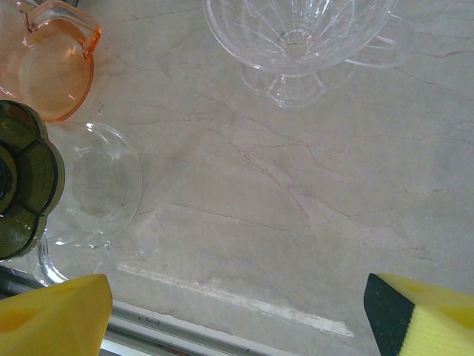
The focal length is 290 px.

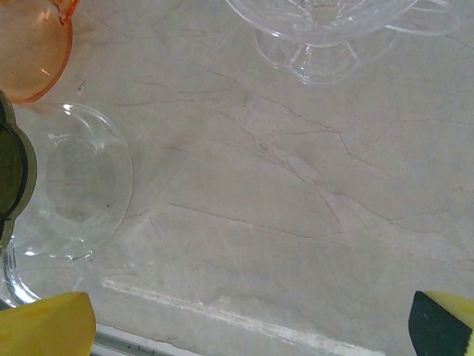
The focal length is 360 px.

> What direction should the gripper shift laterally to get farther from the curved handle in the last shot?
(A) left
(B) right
A
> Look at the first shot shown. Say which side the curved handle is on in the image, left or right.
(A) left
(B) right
B
